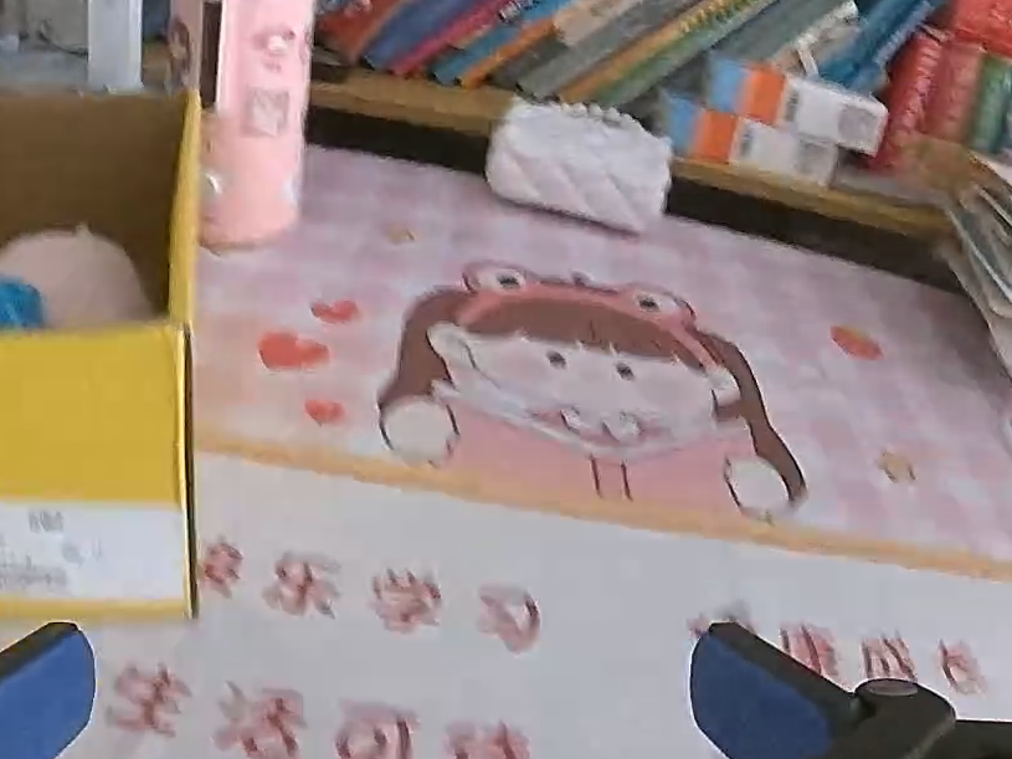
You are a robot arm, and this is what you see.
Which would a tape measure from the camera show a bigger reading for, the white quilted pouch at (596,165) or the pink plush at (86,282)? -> the white quilted pouch
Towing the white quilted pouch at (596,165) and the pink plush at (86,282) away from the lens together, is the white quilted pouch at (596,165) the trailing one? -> no
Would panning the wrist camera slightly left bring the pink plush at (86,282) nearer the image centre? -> yes
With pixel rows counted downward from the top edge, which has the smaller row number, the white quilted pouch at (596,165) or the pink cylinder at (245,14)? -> the pink cylinder
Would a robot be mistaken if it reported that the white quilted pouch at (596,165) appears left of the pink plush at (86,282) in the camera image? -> yes
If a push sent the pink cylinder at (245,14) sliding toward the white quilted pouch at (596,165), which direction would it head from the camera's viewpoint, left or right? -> right
